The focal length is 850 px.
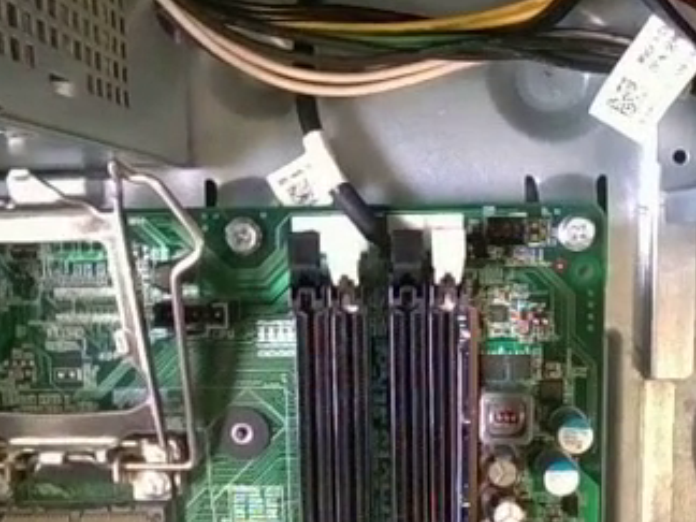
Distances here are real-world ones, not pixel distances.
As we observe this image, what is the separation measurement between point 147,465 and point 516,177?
0.342 feet

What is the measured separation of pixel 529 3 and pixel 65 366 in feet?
0.417

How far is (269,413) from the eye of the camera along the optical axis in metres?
0.188

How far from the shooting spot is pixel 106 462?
0.605 feet

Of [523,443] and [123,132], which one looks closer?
[123,132]

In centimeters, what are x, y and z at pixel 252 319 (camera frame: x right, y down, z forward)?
(-2.1, 1.3, 18.8)

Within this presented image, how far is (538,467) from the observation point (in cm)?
17.9

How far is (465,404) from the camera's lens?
17.4 centimetres

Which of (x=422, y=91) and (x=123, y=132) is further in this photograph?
(x=422, y=91)

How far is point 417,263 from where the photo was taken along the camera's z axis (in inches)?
6.64

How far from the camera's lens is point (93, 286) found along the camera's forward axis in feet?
0.621

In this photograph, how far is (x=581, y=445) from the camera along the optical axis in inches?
6.94

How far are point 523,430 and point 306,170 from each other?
7.4 cm

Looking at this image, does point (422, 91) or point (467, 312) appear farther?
point (422, 91)

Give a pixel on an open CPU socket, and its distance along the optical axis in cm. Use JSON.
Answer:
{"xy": [44, 366], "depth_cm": 19.1}

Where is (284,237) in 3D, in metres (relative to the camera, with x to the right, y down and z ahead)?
(-0.013, -0.005, 0.187)

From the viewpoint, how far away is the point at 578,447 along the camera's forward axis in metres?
0.176

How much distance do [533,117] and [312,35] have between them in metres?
0.052
